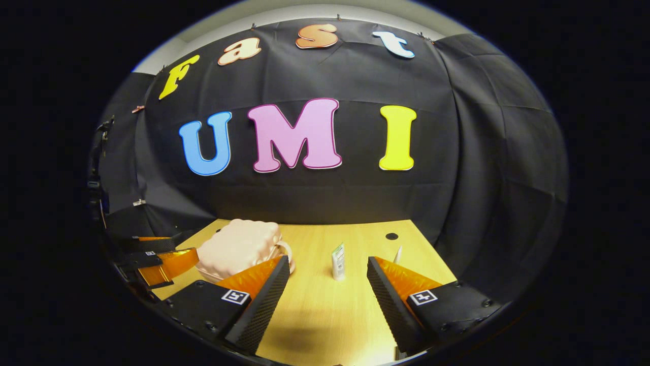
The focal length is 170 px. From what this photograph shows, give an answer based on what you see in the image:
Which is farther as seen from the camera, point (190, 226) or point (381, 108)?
point (190, 226)

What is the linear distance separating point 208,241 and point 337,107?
2.317 feet

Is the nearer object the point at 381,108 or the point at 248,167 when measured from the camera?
the point at 381,108

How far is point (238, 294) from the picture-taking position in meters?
0.07

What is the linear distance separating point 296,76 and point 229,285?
0.74m

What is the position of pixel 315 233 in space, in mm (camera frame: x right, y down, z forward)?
(-46, 235, 704)

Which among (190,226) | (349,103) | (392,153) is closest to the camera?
(349,103)

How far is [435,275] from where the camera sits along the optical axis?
0.36 meters

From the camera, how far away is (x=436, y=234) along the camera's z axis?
775mm

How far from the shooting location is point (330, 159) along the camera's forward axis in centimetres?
62.4

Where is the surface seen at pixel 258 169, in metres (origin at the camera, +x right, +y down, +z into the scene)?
(-0.276, -0.084, 0.633)

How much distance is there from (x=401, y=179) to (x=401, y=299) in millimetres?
677

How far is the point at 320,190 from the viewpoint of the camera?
0.68m

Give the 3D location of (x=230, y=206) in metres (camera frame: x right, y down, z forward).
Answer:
(-0.483, 0.111, 0.722)

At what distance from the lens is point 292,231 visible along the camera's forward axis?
72.7 centimetres

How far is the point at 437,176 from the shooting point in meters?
0.67

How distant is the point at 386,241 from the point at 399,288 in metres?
0.59

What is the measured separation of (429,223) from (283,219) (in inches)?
30.95

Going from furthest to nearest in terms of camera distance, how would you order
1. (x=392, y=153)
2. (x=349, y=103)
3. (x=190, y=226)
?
1. (x=190, y=226)
2. (x=392, y=153)
3. (x=349, y=103)

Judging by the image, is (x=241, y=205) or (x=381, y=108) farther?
(x=241, y=205)

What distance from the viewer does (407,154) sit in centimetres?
63.4

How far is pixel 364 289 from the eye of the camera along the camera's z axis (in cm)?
37.1

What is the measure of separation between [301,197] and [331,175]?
17.0 cm
